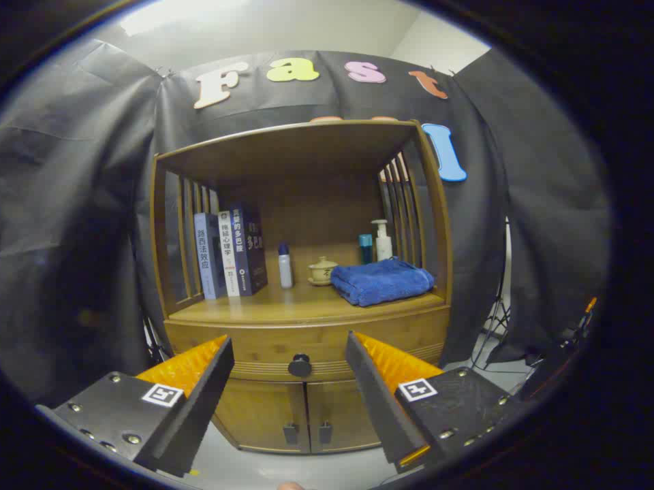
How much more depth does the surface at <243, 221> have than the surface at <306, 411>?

around 19.5 centimeters

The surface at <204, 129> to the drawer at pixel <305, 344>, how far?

around 86.2 centimeters

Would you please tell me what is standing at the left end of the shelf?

Three upright books

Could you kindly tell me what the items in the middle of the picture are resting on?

A wooden cabinet shelf

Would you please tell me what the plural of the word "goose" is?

The plural of "goose" is "geese".

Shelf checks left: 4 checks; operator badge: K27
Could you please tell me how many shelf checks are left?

There are 4 checks left.

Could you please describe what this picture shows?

A gripper's two jaws face a wooden cabinet holding books, bottles, a small lidded cup and a folded blue cloth, with colourful letters on the dark backdrop behind it.

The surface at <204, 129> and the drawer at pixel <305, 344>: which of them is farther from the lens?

the surface at <204, 129>

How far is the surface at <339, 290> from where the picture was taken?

around 45.9 centimeters

